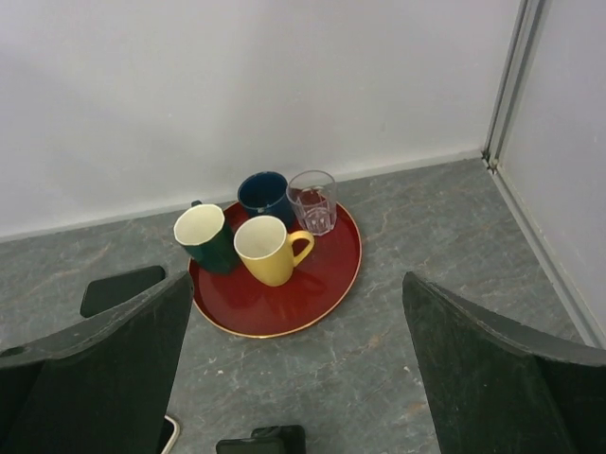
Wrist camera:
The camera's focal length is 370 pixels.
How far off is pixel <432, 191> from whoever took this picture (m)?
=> about 0.684 m
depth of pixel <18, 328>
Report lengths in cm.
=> about 66.5 cm
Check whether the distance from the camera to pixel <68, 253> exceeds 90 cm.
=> nope
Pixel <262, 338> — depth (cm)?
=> about 54.5 cm
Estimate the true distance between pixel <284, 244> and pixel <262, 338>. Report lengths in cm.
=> about 14.3 cm
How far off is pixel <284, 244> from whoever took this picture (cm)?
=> about 53.5 cm
